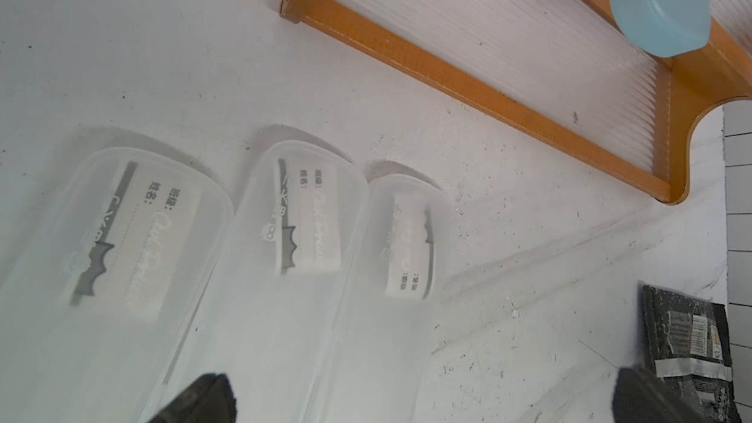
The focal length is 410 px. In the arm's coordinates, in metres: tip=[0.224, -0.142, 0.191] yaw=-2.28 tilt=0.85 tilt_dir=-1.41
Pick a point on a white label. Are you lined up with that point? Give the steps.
White label: pixel (410, 249)
Going straight down, the gripper lands at: (226, 288)
Gap right in the picture ≈ 0.122 m
Gap up in the picture ≈ 0.016 m
Picture right, in the arm's axes = (cos(yaw), sin(yaw)) = (cos(-2.28), sin(-2.28)) = (-0.651, -0.759)
Picture up, in the arm's axes = (-sin(yaw), cos(yaw)) = (0.759, -0.651)
Move = gap right × picture right + gap up × picture up = 0.122 × (-0.651, -0.759) + 0.016 × (0.759, -0.651) = (-0.067, -0.103) m
Target = tip + move = (0.224, -0.142) + (-0.067, -0.103) = (0.157, -0.245) m
Distance to move = √((-0.067)² + (-0.103)²) = 0.123 m
Lined up (within 0.02 m)? 0.123 ≥ 0.02, so no
